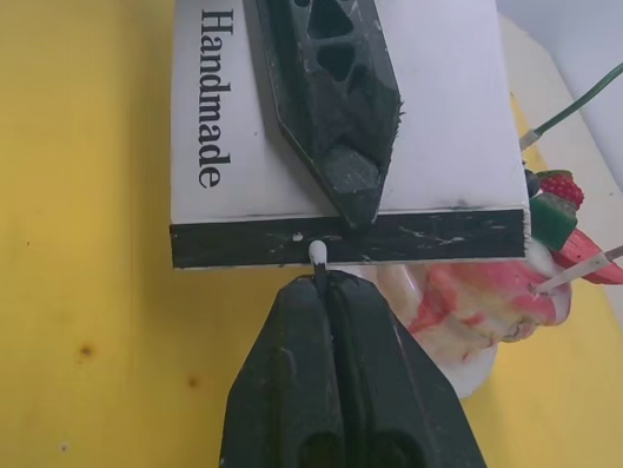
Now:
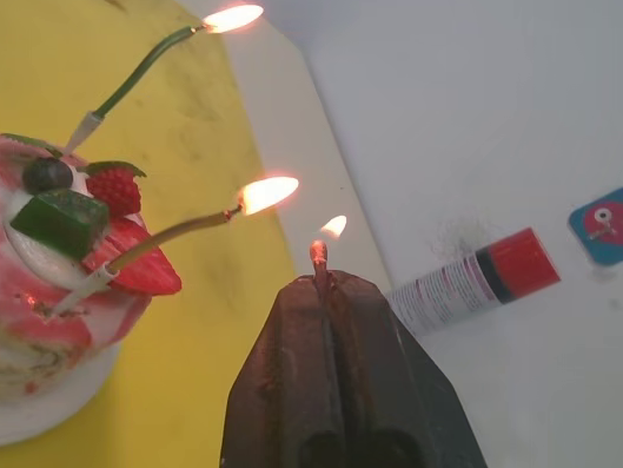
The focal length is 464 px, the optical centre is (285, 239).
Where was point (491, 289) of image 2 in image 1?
out of view
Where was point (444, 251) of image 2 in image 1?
out of view
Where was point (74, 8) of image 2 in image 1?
hidden
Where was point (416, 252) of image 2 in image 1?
out of view
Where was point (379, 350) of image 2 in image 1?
on the gripper
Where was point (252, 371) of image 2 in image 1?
on the gripper
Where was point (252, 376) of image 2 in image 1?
on the gripper
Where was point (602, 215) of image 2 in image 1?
out of view
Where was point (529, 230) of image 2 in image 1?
out of view
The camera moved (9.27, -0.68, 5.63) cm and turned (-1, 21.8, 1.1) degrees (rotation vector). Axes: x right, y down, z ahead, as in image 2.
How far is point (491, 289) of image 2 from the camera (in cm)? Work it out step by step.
Same point in image 1: out of view, so can't triangulate
Depth: about 48.6 cm
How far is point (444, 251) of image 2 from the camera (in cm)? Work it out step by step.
Same point in image 1: out of view, so can't triangulate
Depth: about 62.4 cm
